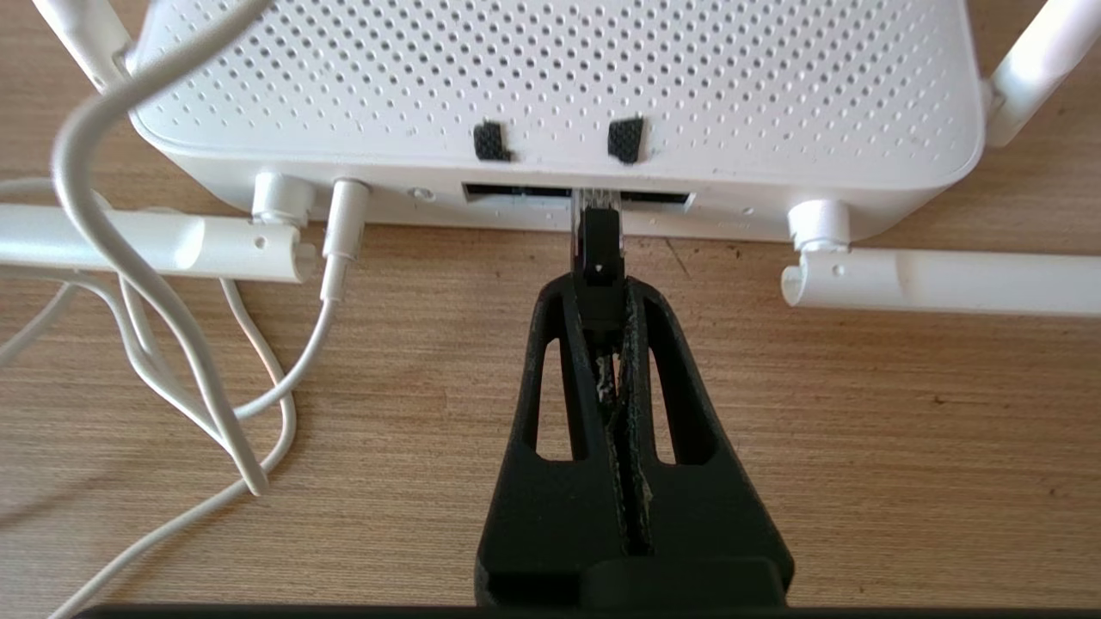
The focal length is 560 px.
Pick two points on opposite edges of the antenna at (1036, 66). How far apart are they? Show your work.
Physical span ≈ 1.5 cm
Edges: (1012, 48), (1059, 84)
Span in the image = sqrt((1059 - 1012)^2 + (84 - 48)^2) = 59 px
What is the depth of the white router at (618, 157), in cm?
14.3
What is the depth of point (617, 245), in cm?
12.7
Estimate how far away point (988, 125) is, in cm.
15.9
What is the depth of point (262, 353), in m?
0.161
